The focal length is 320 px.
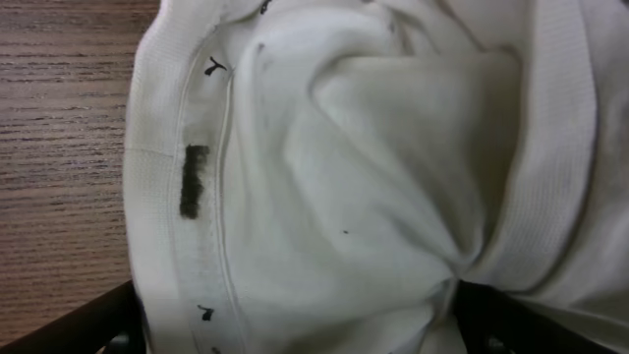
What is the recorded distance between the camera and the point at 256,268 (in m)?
0.09

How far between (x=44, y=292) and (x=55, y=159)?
0.04 meters

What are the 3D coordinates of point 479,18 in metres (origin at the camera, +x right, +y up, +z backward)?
(0.049, 0.046, -0.092)

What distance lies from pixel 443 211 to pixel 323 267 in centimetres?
3.8

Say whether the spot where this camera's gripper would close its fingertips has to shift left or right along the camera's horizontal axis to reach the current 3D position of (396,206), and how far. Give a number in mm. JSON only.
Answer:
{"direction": "right", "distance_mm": 24}

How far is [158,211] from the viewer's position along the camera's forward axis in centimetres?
8.8

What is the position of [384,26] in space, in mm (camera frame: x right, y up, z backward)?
(21, 44, -93)

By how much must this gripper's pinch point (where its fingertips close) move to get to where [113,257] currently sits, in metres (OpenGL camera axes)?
(-0.061, 0.010, -0.003)

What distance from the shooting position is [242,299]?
9.1 cm

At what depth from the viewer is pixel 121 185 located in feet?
0.31

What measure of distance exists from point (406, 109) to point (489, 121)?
2.5cm

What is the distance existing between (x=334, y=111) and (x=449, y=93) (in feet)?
0.11

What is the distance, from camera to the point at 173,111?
8.8 centimetres

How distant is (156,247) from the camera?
0.286 ft

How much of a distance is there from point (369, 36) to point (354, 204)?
0.05 metres

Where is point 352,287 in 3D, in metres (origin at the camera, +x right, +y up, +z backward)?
(0.012, -0.032, -0.092)

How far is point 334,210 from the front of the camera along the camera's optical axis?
0.09 meters

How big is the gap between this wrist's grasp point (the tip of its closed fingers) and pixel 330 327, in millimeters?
12

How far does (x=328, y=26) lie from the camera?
0.09 m

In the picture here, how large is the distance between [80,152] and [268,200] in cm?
5.8

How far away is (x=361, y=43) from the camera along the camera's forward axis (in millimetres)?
92
